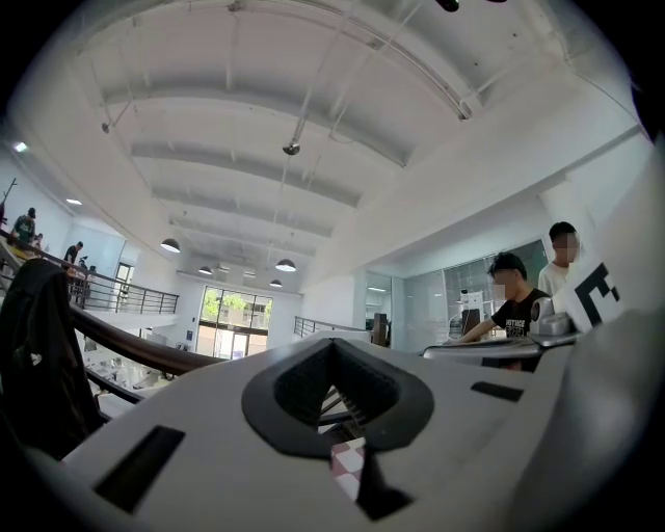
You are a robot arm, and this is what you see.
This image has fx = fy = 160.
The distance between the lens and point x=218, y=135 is 193.6 centimeters.
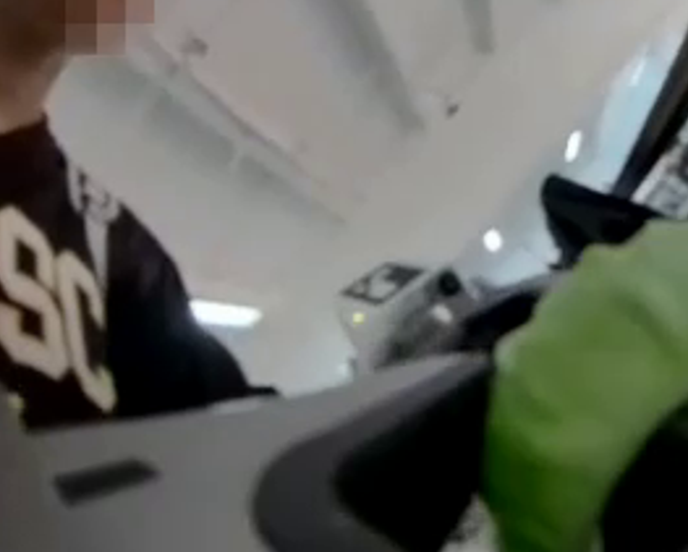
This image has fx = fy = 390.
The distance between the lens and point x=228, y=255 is 432.7 centimeters.
